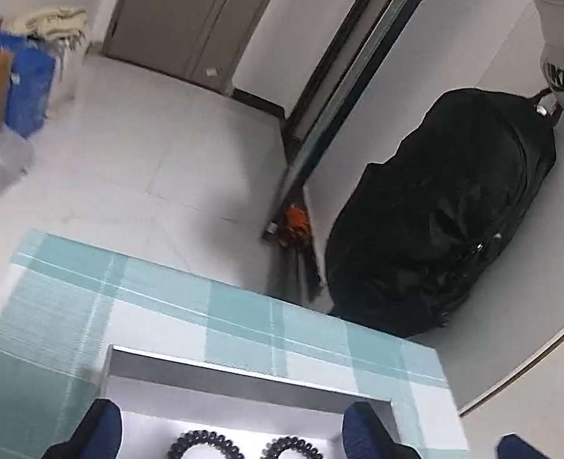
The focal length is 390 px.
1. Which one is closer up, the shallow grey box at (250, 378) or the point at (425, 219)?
The shallow grey box at (250, 378).
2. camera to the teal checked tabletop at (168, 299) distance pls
Around 11.3 in.
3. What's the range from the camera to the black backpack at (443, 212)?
Around 19.1 in.
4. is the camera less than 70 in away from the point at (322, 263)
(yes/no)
Yes.
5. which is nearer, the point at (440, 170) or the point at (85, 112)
The point at (440, 170).
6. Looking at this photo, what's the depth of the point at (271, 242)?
Around 48.3 in.
